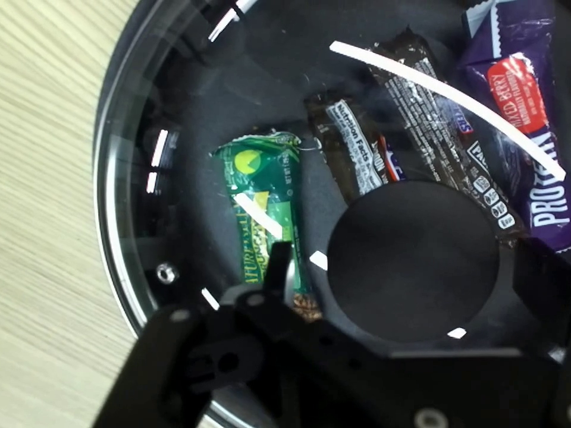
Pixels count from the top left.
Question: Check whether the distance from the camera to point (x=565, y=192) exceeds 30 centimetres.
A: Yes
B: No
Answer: B

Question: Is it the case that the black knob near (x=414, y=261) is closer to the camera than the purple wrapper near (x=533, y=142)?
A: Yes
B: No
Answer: A

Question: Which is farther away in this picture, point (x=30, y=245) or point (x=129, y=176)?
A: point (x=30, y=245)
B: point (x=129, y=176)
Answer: A

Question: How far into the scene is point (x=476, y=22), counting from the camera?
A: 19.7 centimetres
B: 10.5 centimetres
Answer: A

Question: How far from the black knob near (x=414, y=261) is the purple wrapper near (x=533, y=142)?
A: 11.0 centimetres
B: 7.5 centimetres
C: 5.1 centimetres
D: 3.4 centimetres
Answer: A

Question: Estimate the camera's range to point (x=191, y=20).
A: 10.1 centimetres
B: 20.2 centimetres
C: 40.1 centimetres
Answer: B

